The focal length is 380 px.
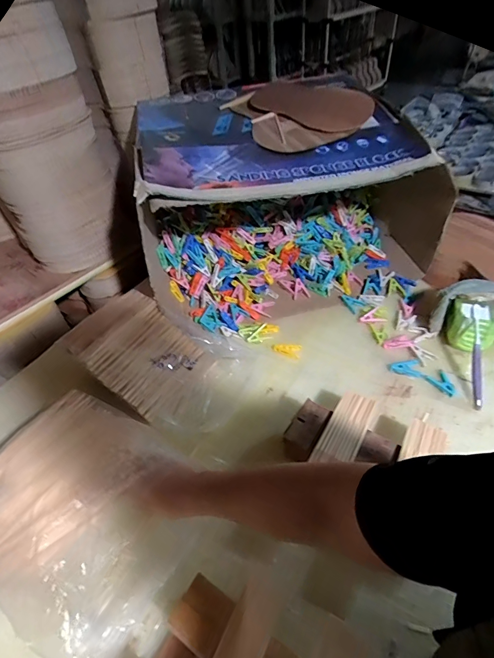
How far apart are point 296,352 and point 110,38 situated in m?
0.82

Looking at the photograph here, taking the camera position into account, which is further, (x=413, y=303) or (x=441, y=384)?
(x=413, y=303)

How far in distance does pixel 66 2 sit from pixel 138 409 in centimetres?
89.8

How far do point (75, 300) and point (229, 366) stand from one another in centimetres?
67.8

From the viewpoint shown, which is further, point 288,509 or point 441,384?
point 441,384

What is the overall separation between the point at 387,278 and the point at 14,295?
0.90 metres

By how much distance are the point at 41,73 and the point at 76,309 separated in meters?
0.65

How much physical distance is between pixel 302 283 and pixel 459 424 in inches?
17.12

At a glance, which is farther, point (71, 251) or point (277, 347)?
point (71, 251)

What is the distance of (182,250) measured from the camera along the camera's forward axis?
887 millimetres

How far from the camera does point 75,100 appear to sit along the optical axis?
2.709ft

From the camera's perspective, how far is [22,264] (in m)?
1.01

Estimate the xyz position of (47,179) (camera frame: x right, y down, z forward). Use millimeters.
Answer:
(-442, -331, 834)

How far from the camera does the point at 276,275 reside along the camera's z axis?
94.7 cm

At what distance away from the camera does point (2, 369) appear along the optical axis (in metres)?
0.93

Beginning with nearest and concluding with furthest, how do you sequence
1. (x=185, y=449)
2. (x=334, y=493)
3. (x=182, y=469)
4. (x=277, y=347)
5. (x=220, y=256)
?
(x=334, y=493) < (x=182, y=469) < (x=185, y=449) < (x=277, y=347) < (x=220, y=256)

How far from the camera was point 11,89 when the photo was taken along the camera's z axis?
0.70 m

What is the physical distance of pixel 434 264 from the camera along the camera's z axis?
2.731 feet

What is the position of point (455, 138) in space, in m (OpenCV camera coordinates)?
(0.894, -0.817, 1.616)

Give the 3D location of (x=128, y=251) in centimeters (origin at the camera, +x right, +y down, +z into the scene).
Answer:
(-32.3, -21.2, 103.0)

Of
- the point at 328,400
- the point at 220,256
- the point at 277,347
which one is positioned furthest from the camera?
the point at 220,256

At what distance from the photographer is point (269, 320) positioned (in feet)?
2.77

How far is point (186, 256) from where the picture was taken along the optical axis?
891mm
